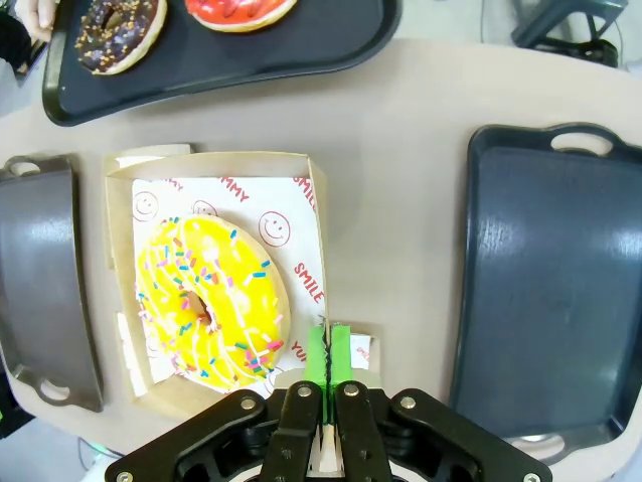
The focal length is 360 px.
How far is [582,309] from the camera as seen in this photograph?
1.135 ft

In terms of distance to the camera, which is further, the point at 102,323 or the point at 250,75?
the point at 102,323

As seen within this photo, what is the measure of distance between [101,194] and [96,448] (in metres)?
0.608

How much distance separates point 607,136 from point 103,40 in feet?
1.700

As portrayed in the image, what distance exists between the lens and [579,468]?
37.3 centimetres

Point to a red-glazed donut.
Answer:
[239,11]

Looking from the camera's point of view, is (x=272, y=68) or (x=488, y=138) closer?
(x=272, y=68)

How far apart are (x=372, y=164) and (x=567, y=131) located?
21.3cm

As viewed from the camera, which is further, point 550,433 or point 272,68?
point 550,433

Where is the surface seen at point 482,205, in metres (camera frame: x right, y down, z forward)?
(0.168, -0.037, 0.354)

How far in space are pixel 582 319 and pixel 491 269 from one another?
142 mm

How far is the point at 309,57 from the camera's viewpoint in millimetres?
258

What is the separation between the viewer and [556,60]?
12.65 inches

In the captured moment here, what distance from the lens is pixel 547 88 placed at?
1.078ft

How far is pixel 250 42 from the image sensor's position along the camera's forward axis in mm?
265

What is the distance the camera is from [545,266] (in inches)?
13.72

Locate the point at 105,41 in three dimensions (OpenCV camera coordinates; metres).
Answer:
(-0.203, -0.189, 0.265)

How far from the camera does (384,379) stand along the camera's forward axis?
1.303 feet
